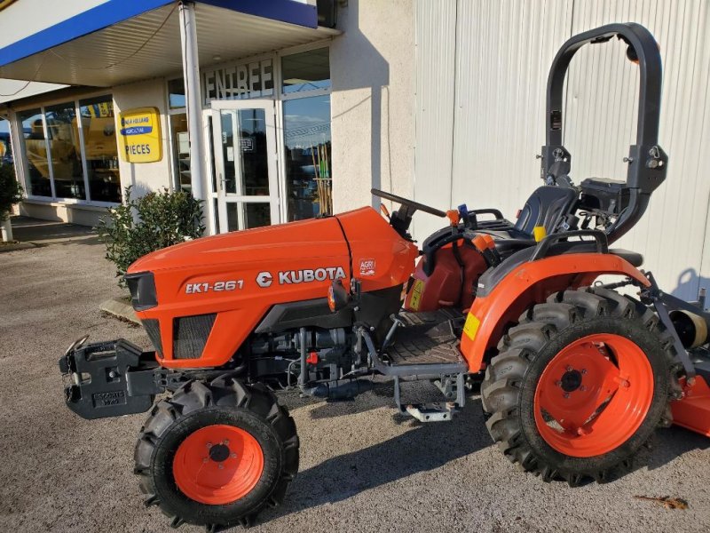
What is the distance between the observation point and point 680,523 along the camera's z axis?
241cm

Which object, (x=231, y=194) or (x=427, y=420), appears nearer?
(x=427, y=420)

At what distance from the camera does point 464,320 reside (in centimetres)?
320

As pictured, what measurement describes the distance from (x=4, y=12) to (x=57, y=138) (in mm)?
4117

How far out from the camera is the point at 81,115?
12.9 metres

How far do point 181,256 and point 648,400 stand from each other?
2.35 meters

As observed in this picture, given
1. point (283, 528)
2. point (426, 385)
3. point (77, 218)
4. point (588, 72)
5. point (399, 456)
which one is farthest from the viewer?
point (77, 218)

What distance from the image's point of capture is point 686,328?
3.21 metres

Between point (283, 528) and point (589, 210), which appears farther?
point (589, 210)

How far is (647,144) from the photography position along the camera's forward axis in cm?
267

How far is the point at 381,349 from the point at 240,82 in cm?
686

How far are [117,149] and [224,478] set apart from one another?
36.3 feet

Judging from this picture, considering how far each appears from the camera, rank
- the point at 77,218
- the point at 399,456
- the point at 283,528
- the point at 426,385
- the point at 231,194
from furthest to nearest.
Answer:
the point at 77,218
the point at 231,194
the point at 426,385
the point at 399,456
the point at 283,528

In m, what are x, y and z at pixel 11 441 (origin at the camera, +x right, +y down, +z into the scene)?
(-2.03, 1.04, 3.25)

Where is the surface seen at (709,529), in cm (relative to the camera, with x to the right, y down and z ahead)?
(153, 113, 237)

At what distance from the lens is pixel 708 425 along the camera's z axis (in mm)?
2879

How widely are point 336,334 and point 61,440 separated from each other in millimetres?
1872

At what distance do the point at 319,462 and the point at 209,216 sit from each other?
6475mm

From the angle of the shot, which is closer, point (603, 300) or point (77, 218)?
point (603, 300)

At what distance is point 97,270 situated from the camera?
8.09 m

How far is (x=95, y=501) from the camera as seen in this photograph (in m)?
2.66

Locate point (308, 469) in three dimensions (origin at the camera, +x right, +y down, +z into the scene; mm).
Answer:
(-246, 1071, 2902)

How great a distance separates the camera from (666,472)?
110 inches
